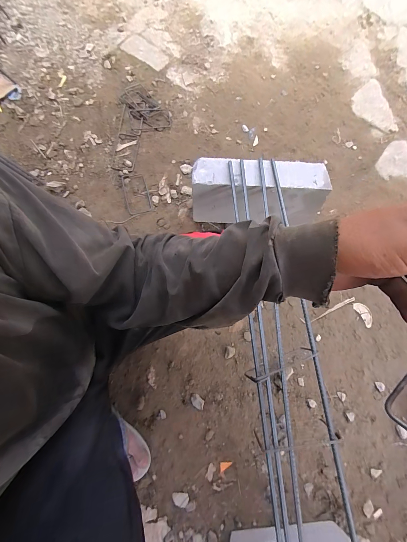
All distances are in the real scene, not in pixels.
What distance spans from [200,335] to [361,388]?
0.458 metres

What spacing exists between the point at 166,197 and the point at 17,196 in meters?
0.652

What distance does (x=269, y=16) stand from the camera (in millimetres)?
1144

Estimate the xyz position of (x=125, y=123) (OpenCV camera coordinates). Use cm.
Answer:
(-28.8, -54.4, 94.4)

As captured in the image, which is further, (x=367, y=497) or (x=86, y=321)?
(x=367, y=497)

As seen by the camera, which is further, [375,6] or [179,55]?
[375,6]

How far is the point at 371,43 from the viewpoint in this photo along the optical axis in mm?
1155

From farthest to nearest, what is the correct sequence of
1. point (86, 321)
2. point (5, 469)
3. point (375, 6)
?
1. point (375, 6)
2. point (86, 321)
3. point (5, 469)

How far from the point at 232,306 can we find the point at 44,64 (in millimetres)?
1297

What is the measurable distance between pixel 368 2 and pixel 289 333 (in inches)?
63.46

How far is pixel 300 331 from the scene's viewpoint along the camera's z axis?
708 millimetres

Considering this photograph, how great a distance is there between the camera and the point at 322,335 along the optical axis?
0.704 metres

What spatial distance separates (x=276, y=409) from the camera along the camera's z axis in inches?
24.97

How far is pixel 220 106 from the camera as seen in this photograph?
98.8cm

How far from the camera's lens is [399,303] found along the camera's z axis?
216mm

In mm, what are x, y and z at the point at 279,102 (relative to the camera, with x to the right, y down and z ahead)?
(306, -675, 1015)

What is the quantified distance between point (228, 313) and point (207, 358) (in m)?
0.444

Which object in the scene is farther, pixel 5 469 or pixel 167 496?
pixel 167 496

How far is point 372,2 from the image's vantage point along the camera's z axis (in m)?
1.191

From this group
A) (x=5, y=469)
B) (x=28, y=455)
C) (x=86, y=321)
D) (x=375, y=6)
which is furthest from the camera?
(x=375, y=6)

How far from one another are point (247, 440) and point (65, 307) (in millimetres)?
556

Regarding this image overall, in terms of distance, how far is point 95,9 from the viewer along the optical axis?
1111 millimetres

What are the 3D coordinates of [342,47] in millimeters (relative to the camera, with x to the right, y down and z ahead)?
(632, -1007, 1148)
